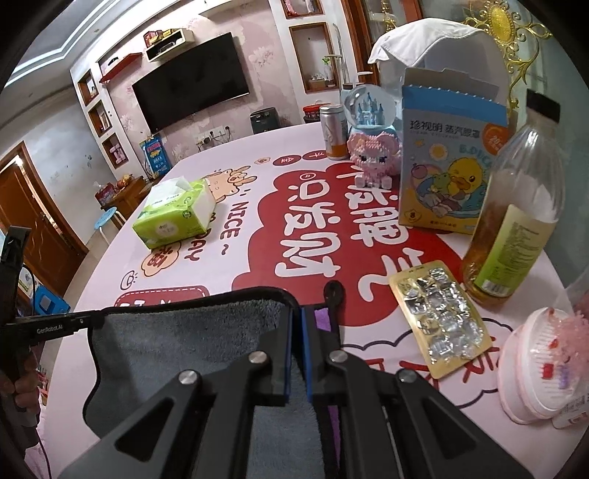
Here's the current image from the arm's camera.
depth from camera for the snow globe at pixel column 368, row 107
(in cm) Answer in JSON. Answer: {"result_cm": 33.7}
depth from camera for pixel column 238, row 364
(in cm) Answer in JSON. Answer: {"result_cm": 7.0}
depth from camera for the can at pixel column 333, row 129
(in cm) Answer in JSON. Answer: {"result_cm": 39.3}
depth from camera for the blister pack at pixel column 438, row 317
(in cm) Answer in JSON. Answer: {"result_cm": 17.4}
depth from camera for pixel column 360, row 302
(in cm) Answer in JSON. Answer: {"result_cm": 21.5}
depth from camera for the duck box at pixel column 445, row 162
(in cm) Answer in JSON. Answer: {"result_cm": 18.6}
